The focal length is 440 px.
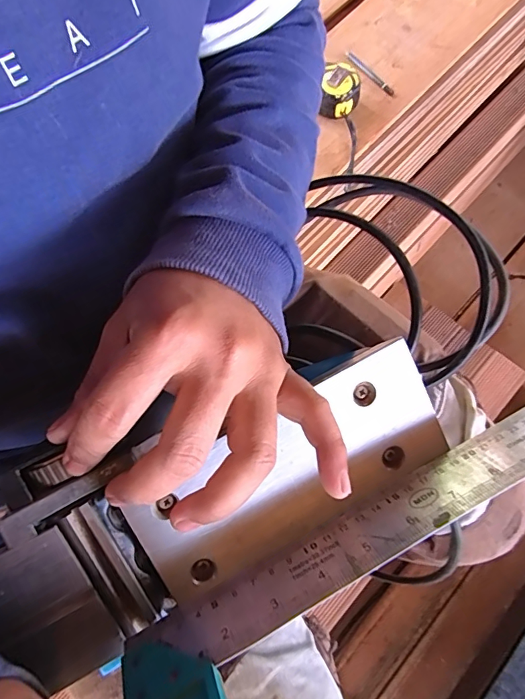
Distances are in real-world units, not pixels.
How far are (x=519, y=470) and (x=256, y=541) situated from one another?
0.137 metres

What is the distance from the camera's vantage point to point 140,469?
0.180 metres

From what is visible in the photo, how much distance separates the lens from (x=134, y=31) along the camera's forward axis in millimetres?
193

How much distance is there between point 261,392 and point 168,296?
0.057 metres

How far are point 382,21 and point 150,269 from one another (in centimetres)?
77.0

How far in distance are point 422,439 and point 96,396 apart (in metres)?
0.168

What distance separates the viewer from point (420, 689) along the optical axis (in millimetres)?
648

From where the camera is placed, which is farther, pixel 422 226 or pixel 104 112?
pixel 422 226

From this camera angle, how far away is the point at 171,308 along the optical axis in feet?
0.597

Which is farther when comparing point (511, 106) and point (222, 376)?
point (511, 106)

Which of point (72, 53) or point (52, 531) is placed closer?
point (72, 53)

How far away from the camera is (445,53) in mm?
692

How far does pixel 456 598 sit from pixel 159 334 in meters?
0.727

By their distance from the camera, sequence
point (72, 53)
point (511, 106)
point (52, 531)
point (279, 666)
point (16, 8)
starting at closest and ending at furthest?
point (16, 8), point (72, 53), point (52, 531), point (279, 666), point (511, 106)

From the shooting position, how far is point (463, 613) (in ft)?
2.213

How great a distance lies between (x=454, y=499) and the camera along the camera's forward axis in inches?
8.61

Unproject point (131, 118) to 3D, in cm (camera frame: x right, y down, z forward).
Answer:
(-6.3, -11.0, 21.3)

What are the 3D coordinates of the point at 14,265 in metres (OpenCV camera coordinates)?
(-0.128, -0.043, 0.229)

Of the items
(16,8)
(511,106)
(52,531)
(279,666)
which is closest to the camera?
(16,8)

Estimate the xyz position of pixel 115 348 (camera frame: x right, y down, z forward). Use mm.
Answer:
(-69, -1, 208)

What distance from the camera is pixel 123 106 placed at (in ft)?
0.676

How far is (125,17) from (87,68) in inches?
1.05

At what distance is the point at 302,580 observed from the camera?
0.687 ft
